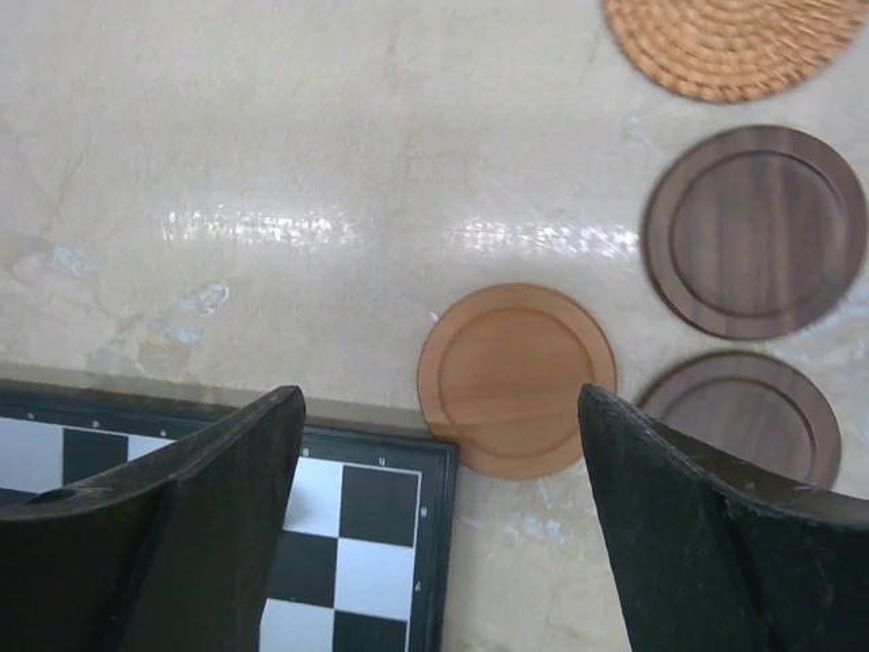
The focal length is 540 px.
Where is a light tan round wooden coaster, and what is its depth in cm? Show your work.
Location: (508, 359)
Edges: (469, 464), (557, 293)
Apparent size = sqrt((557 - 469)**2 + (464 - 293)**2) = 192 px
Physical size ~ 8.8 cm
Depth = focal length * physical size / apparent size = 540 * 8.8 / 192 = 24.8 cm
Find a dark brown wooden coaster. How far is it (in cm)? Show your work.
Location: (755, 230)
Edges: (754, 127), (754, 338)
Apparent size = 338 - 127 = 211 px
Physical size ~ 8.8 cm
Depth = focal length * physical size / apparent size = 540 * 8.8 / 211 = 22.5 cm
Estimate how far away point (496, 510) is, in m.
0.26
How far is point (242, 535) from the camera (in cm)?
10.7
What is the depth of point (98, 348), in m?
0.27
